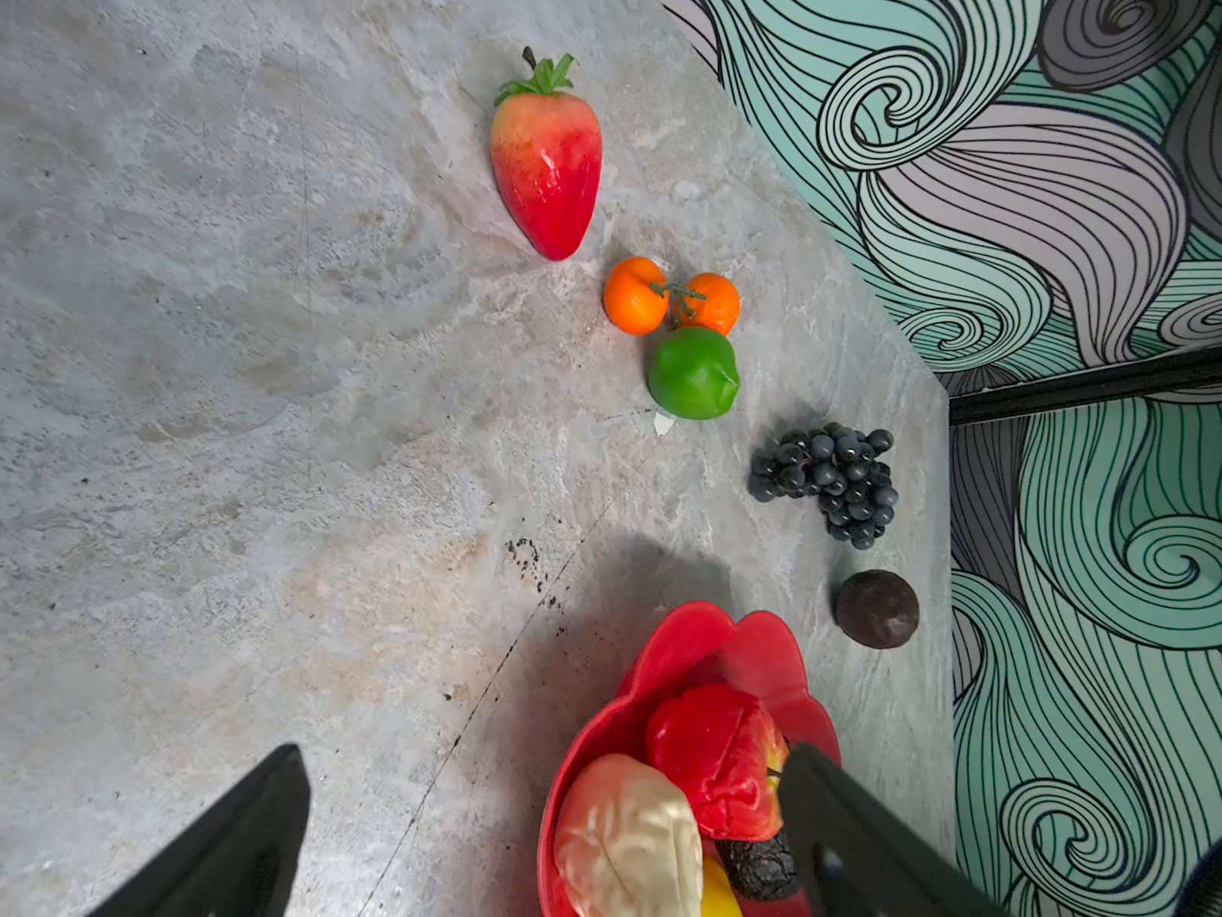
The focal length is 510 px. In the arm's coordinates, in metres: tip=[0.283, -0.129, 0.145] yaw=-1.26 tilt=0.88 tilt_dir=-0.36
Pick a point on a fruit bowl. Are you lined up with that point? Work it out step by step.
Fruit bowl: at (699, 647)
Going straight down, the gripper lands at: (328, 666)
Offset right in the picture ~ 0.191 m
Offset up in the picture ~ -0.007 m, ignoring height (the point only appears above the landing spot because of the viewpoint)
Picture right, in the arm's axes = (cos(yaw), sin(yaw)) = (cos(-1.26), sin(-1.26)) = (0.306, -0.952)
Picture up, in the arm's axes = (-sin(yaw), cos(yaw)) = (0.952, 0.306)
Move = offset right * picture right + offset up * picture up = 0.191 * (0.306, -0.952) + (-0.007) * (0.952, 0.306) = (0.052, -0.184) m
Goal = tip + move = (0.283, -0.129) + (0.052, -0.184) = (0.335, -0.313) m
Length of the move = sqrt(0.052**2 + (-0.184)**2) = 0.191 m
Lined up (within 0.02 m)? 0.191 >= 0.02, so no
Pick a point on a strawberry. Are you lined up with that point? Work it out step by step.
Strawberry: at (547, 128)
Going straight down, the gripper lands at: (328, 666)
Offset right in the picture ~ 0.073 m
Offset up in the picture ~ 0.232 m
Picture right, in the arm's axes = (cos(yaw), sin(yaw)) = (cos(-1.26), sin(-1.26)) = (0.306, -0.952)
Picture up, in the arm's axes = (-sin(yaw), cos(yaw)) = (0.952, 0.306)
Move = offset right * picture right + offset up * picture up = 0.073 * (0.306, -0.952) + 0.232 * (0.952, 0.306) = (0.243, 0.001) m
Goal = tip + move = (0.283, -0.129) + (0.243, 0.001) = (0.526, -0.128) m
Length of the move = sqrt(0.243**2 + 0.001**2) = 0.243 m
Lined up (within 0.02 m)? 0.243 >= 0.02, so no
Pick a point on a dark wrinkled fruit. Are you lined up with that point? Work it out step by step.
Dark wrinkled fruit: at (877, 609)
Going straight down, the gripper lands at: (328, 666)
Offset right in the picture ~ 0.416 m
Offset up in the picture ~ 0.003 m
Picture right, in the arm's axes = (cos(yaw), sin(yaw)) = (cos(-1.26), sin(-1.26)) = (0.306, -0.952)
Picture up, in the arm's axes = (-sin(yaw), cos(yaw)) = (0.952, 0.306)
Move = offset right * picture right + offset up * picture up = 0.416 * (0.306, -0.952) + 0.003 * (0.952, 0.306) = (0.130, -0.395) m
Goal = tip + move = (0.283, -0.129) + (0.130, -0.395) = (0.413, -0.524) m
Length of the move = sqrt(0.130**2 + (-0.395)**2) = 0.416 m
Lined up (within 0.02 m)? 0.416 >= 0.02, so no
